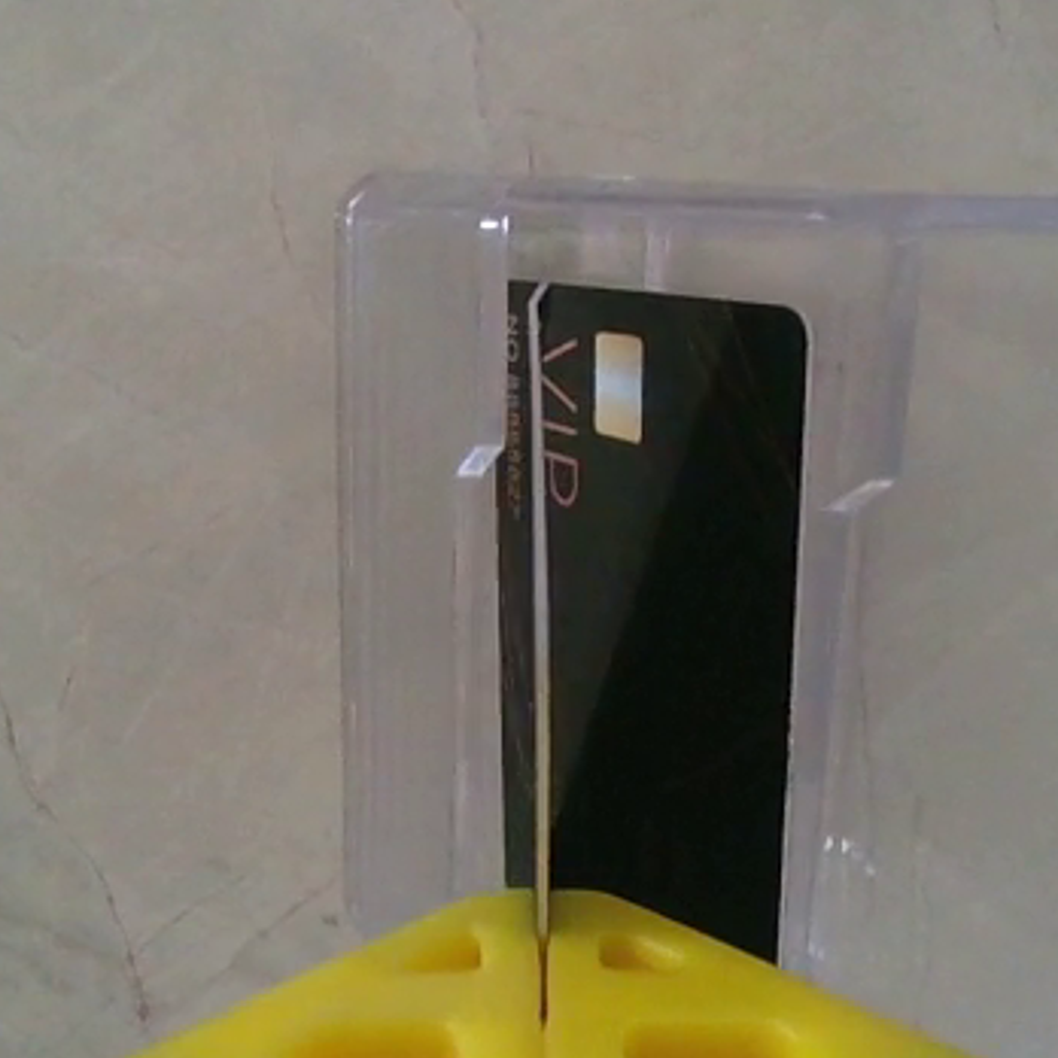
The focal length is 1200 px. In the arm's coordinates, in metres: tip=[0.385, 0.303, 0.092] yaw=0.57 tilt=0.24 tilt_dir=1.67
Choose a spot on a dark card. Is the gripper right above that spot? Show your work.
Dark card: at (655, 439)
Where the gripper would land: (480, 639)
Offset right in the image ≈ 0.015 m
Offset up in the image ≈ 0.035 m
Image right, in the arm's axes = (cos(yaw), sin(yaw)) = (cos(0.57), sin(0.57)) = (0.842, 0.540)
Image up, in the arm's axes = (-sin(yaw), cos(yaw)) = (-0.540, 0.842)
Move = offset right * image right + offset up * image up = 0.015 * (0.842, 0.540) + 0.035 * (-0.540, 0.842) = (-0.006, 0.038) m
Target = tip + move = (0.385, 0.303) + (-0.006, 0.038) = (0.379, 0.341) m
Length of the move = sqrt((-0.006)^2 + 0.038^2) = 0.038 m
Lined up (within 0.02 m)? 0.038 >= 0.02, so no
